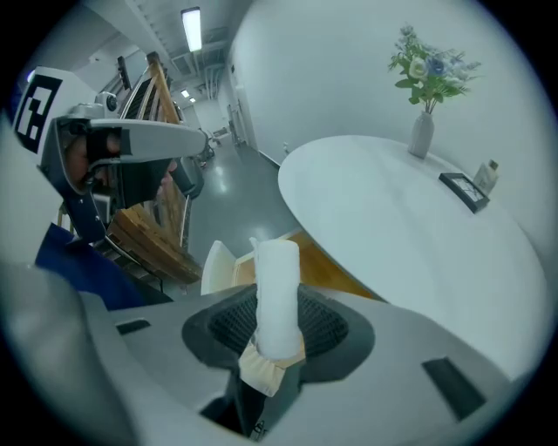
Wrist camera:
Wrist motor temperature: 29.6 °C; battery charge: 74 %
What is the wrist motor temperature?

29.6 °C

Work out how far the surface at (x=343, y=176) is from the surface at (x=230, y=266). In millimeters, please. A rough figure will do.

276

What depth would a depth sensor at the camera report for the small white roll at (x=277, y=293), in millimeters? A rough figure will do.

94

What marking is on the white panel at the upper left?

A black and white square tag

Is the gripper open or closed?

It is closed around a white, roll-shaped object.

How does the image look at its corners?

The corners are black because of the round fisheye view.

